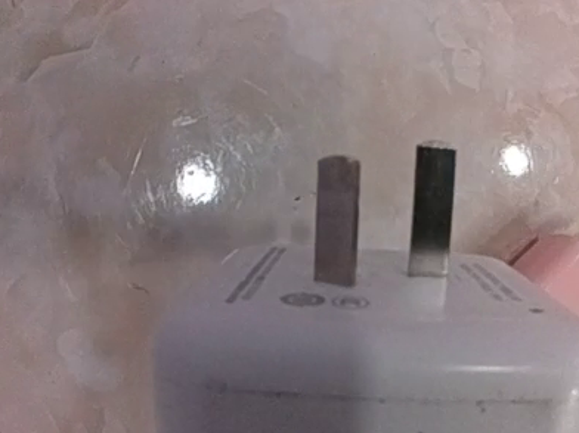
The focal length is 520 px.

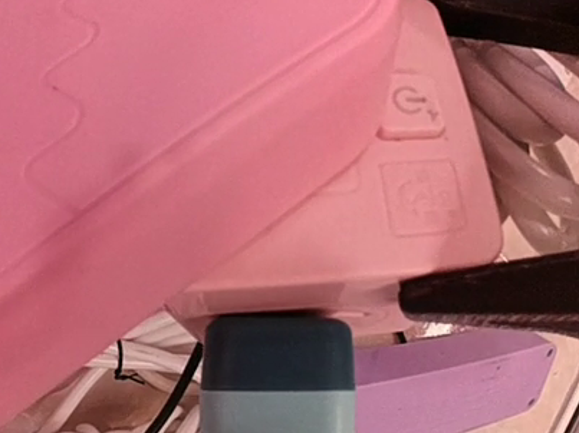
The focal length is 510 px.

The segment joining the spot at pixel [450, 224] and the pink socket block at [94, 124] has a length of 2.1 inches.
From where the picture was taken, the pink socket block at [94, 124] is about 1.9 inches away.
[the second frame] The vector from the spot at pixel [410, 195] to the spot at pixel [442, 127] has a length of 0.6 inches.
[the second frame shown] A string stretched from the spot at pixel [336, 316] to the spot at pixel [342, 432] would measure 0.8 inches.
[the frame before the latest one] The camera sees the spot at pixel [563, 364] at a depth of 1.9 inches.
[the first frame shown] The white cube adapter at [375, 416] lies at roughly 2.0 inches from the camera.
